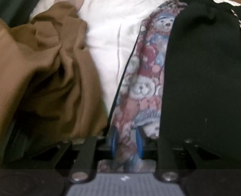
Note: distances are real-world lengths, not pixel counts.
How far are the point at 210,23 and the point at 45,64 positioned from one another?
27.5 centimetres

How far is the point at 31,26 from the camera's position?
0.220 metres

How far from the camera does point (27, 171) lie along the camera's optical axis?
0.058 m

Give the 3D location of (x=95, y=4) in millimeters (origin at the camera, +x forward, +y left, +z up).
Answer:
(263, 52, 185)

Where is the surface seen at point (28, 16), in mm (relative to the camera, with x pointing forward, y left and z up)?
(266, 214, 181)

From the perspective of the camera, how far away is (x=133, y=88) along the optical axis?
184mm

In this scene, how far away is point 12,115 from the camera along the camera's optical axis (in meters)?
0.083

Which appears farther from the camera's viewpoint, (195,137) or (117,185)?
(195,137)

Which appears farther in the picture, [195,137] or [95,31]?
[95,31]

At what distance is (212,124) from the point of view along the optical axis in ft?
0.491

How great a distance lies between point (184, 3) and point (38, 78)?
29.8 cm

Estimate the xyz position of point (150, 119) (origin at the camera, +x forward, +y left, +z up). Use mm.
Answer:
(167, -33, -24)

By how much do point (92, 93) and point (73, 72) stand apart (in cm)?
3.2

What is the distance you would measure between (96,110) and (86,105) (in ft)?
0.048

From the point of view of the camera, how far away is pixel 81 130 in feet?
0.448

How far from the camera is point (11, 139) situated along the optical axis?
122 millimetres

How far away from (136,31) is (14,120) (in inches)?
8.39

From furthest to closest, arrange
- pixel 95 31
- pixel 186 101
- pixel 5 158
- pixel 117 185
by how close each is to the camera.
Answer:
pixel 95 31, pixel 186 101, pixel 5 158, pixel 117 185

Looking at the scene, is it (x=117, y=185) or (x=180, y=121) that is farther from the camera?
(x=180, y=121)

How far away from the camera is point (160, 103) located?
0.176m

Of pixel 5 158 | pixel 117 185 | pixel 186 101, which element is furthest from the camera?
pixel 186 101

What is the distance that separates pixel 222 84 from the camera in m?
0.170

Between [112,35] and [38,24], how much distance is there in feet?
0.442
